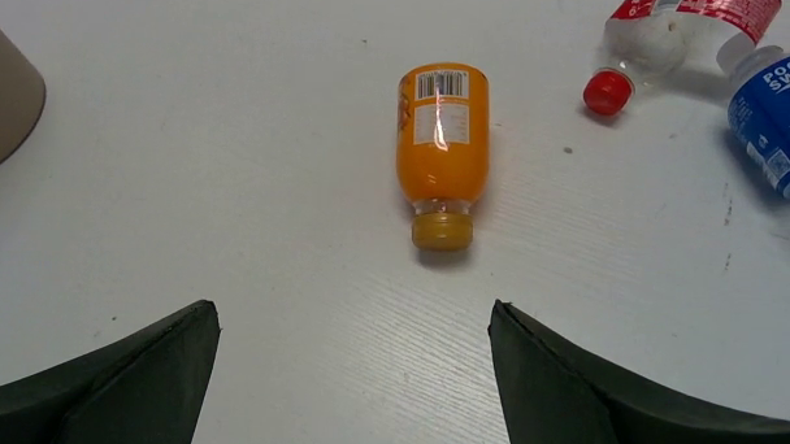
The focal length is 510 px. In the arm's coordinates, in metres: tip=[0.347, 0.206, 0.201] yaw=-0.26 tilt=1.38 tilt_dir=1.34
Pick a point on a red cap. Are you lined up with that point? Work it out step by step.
Red cap: at (610, 88)
Going straight down, the gripper lands at: (418, 425)
Offset right in the image ≈ 0.148 m
Offset up in the image ≈ 0.218 m
Image right, in the arm's axes = (cos(yaw), sin(yaw)) = (cos(-0.26), sin(-0.26)) = (0.966, -0.257)
Image up, in the arm's axes = (-sin(yaw), cos(yaw)) = (0.257, 0.966)
Move = offset right × image right + offset up × image up = 0.148 × (0.966, -0.257) + 0.218 × (0.257, 0.966) = (0.199, 0.173) m
Target = tip + move = (0.347, 0.206) + (0.199, 0.173) = (0.546, 0.379) m
Distance to move = √(0.199² + 0.173²) = 0.264 m
Lined up (within 0.02 m)? 0.264 ≥ 0.02, so no
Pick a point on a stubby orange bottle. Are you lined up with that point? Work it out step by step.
Stubby orange bottle: at (445, 98)
Going straight down, the gripper lands at: (418, 425)
Offset right in the image ≈ 0.032 m
Offset up in the image ≈ 0.187 m
Image right, in the arm's axes = (cos(yaw), sin(yaw)) = (cos(-0.26), sin(-0.26)) = (0.966, -0.257)
Image up, in the arm's axes = (-sin(yaw), cos(yaw)) = (0.257, 0.966)
Move = offset right × image right + offset up × image up = 0.032 × (0.966, -0.257) + 0.187 × (0.257, 0.966) = (0.079, 0.172) m
Target = tip + move = (0.347, 0.206) + (0.079, 0.172) = (0.426, 0.378) m
Distance to move = √(0.079² + 0.172²) = 0.189 m
Lined up (within 0.02 m)? 0.189 ≥ 0.02, so no
